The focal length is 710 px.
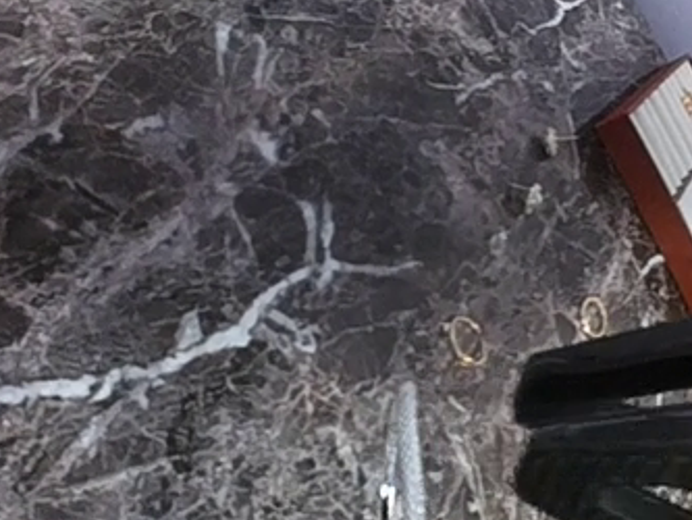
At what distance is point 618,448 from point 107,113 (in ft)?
0.596

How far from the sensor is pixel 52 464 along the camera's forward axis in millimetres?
180

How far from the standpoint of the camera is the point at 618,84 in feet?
1.424

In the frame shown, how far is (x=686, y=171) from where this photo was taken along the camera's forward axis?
41.1 centimetres

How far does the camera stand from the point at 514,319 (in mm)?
308

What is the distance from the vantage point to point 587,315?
34.1 cm

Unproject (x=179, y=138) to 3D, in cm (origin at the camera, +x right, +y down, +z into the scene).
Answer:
(-5.6, -4.0, 23.3)

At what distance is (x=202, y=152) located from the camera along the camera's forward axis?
236 millimetres

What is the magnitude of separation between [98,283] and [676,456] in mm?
162

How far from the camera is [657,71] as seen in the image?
46.8 cm

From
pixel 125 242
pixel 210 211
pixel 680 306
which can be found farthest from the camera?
pixel 680 306

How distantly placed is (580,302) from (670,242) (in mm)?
101

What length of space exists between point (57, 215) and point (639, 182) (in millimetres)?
325

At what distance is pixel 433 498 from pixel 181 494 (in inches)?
3.87

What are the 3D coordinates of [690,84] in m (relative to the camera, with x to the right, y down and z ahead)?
(0.249, -0.124, 0.462)

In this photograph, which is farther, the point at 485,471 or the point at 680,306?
the point at 680,306

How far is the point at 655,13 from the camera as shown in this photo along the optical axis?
563 mm

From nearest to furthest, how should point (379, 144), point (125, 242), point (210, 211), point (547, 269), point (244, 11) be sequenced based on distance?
1. point (125, 242)
2. point (210, 211)
3. point (244, 11)
4. point (379, 144)
5. point (547, 269)

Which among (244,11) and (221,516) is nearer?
(221,516)

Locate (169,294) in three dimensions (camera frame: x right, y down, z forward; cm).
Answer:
(-5.4, 1.1, 21.6)

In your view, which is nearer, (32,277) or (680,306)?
(32,277)

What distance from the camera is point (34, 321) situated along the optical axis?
0.617 ft
